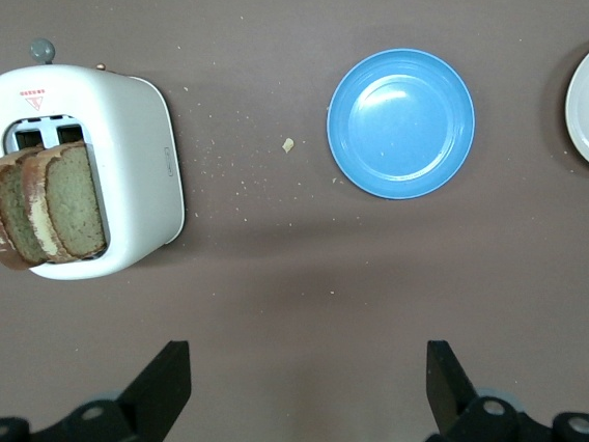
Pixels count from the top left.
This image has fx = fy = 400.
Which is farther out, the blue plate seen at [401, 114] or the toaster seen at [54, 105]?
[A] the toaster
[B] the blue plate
B
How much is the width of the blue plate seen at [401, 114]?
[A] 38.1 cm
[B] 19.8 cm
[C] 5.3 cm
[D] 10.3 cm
B
